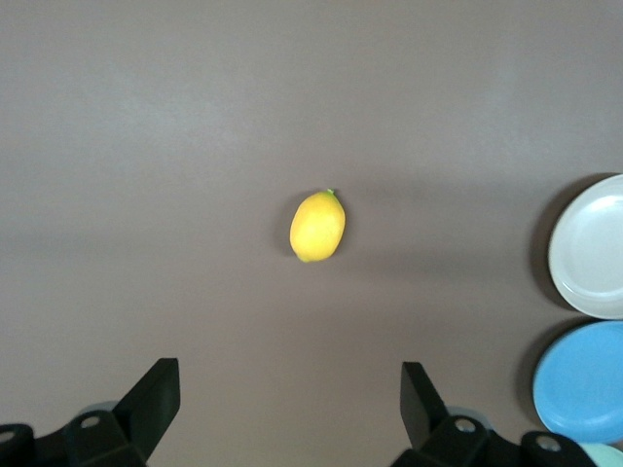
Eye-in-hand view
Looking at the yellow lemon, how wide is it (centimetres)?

6.5 cm

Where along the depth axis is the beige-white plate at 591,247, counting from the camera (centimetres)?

50.4 cm

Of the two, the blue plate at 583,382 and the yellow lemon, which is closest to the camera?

the yellow lemon

